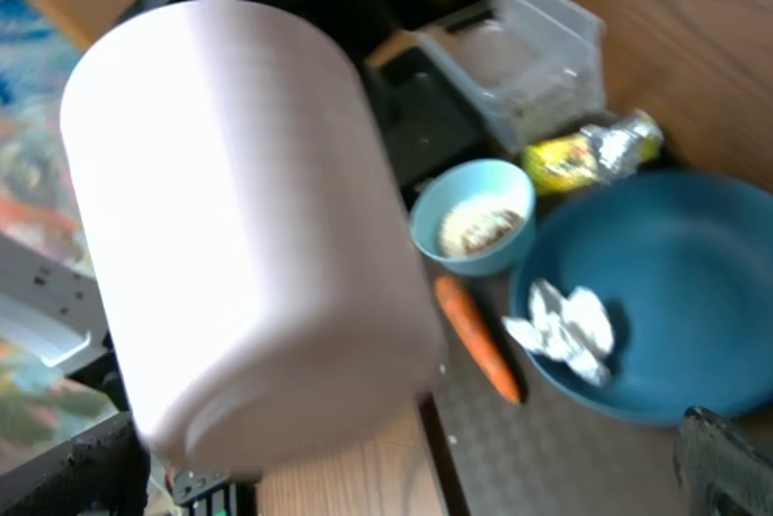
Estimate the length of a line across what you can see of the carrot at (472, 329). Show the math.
Physical size ≈ 13.0 cm
Endpoints: (441, 278), (518, 403)
Apparent size = √((518 − 441)² + (403 − 278)²) = 147 px
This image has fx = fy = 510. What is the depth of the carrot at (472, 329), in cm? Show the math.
Distance from the camera = focal length × physical size / apparent size = 510 × 13.0 / 147 = 45.1 cm
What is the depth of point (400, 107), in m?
0.71
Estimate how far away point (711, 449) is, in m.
0.08
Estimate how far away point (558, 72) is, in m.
0.49
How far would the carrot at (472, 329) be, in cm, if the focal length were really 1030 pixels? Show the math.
Distance from the camera = focal length × physical size / apparent size = 1030 × 13.0 / 147 = 91.1 cm
